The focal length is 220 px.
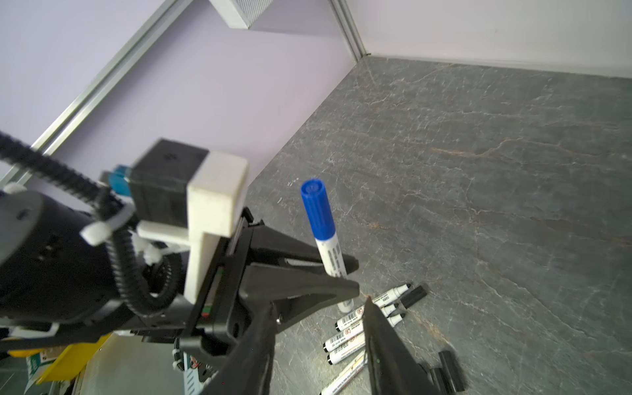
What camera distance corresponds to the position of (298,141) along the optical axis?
66.1 cm

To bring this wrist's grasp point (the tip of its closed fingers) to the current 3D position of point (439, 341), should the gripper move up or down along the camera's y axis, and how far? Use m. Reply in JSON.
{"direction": "down", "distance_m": 0.122}

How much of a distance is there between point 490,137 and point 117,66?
0.719 metres

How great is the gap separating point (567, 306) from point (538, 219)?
0.303 ft

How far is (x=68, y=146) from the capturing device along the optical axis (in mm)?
486

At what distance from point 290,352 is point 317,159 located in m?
0.387

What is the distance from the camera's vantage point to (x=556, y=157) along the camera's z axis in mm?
296

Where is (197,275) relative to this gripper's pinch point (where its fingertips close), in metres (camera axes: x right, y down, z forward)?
(-0.070, -0.004, 0.033)

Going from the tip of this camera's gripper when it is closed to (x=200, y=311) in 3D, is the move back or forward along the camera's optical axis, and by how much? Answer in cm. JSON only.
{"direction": "forward", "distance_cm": 4.0}

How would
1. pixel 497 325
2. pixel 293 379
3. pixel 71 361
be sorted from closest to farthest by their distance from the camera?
pixel 497 325, pixel 293 379, pixel 71 361

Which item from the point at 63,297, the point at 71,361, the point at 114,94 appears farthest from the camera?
the point at 71,361

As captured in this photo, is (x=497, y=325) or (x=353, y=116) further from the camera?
(x=353, y=116)

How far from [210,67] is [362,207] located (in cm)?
49.1

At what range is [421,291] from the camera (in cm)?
29.6

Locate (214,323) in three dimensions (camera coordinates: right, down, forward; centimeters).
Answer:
(-6.1, 7.2, 12.8)

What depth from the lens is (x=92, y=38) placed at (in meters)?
0.435

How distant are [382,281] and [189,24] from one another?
63.7 cm

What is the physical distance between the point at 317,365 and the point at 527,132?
1.484ft

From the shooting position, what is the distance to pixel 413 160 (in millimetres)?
415

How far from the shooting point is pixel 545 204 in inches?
10.95

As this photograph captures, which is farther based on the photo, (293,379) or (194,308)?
(293,379)

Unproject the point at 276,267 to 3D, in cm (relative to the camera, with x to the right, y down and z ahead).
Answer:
(-3.0, 5.0, 15.1)

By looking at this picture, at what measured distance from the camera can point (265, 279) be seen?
14.5 centimetres

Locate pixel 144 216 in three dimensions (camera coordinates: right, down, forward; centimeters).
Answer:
(-8.2, 1.2, 10.4)

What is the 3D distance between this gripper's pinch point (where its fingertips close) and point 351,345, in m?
0.267

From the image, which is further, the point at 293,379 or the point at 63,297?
the point at 293,379

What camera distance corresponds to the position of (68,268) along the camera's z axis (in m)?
0.121
